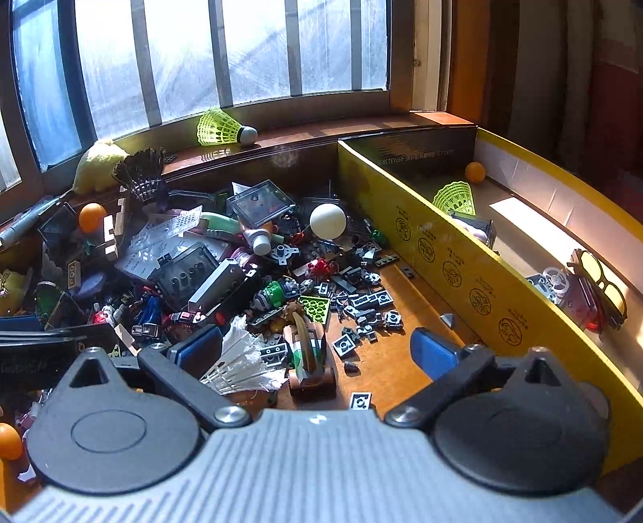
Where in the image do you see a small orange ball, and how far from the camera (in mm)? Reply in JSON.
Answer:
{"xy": [475, 172], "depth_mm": 494}

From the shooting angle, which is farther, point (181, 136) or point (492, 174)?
point (492, 174)

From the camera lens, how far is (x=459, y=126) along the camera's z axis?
1.601 ft

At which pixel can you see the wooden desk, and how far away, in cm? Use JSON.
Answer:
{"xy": [386, 354], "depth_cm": 25.0}

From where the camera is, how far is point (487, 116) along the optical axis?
0.501 metres

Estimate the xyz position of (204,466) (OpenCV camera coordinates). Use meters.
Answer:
(-0.020, 0.036, 0.039)

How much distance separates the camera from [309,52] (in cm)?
41.7

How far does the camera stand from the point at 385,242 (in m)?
0.363

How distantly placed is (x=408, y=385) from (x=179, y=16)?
1.778 ft

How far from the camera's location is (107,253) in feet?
0.834

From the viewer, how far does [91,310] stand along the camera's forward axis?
10.07 inches

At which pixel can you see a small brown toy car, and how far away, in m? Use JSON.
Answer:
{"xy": [312, 362], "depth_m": 0.211}

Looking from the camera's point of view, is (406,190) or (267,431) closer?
(267,431)

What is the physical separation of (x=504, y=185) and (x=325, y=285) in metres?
0.417

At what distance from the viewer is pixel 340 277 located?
319mm

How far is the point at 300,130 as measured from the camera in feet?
1.447

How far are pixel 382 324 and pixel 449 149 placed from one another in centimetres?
39.1

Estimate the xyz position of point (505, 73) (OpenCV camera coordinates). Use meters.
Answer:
(0.390, -0.379, 0.448)

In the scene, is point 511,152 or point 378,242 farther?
point 511,152

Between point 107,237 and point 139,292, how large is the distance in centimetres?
7.4
